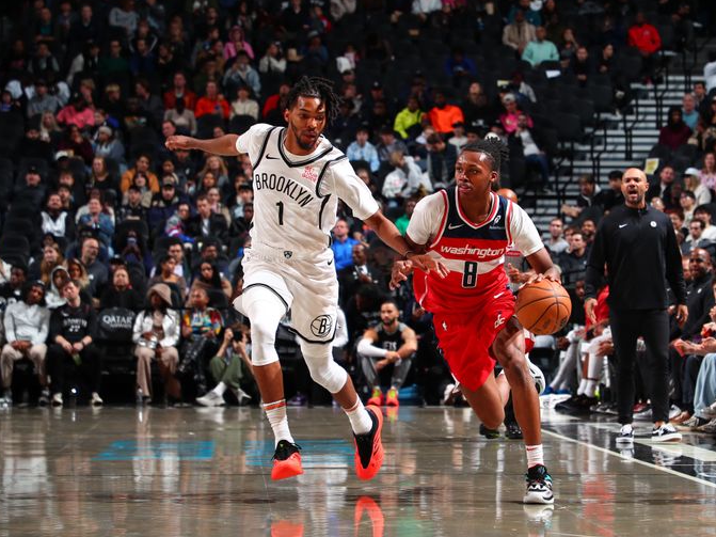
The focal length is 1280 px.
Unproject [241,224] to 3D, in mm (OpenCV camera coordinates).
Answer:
(-1507, -567, 16597)

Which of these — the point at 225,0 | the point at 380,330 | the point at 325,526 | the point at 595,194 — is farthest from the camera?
the point at 225,0

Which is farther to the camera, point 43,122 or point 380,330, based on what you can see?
point 43,122

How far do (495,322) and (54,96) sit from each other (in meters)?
14.3

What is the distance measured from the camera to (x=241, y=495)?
6291mm

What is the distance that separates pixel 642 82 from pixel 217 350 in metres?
9.52

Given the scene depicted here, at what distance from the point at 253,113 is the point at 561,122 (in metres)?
4.66

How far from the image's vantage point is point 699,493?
6323mm

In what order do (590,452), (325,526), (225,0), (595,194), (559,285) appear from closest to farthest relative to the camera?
(325,526), (559,285), (590,452), (595,194), (225,0)

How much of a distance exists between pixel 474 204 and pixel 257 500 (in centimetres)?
184

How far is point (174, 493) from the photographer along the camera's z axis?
6.38m

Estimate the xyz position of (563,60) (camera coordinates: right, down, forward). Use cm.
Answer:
(329, -332, 2038)

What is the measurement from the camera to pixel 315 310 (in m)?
6.66

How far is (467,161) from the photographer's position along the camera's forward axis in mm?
6349

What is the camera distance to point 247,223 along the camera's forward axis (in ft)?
54.4

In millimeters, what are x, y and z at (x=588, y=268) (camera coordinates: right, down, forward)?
(1729, 0, 9555)

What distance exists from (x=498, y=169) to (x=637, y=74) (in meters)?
14.7

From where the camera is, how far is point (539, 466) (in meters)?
6.03

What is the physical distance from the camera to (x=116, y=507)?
5.88 metres

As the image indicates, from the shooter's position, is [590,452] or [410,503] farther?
[590,452]

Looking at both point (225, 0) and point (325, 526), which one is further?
point (225, 0)

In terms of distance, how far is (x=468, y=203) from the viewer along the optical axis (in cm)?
655

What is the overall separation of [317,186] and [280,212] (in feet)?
0.78
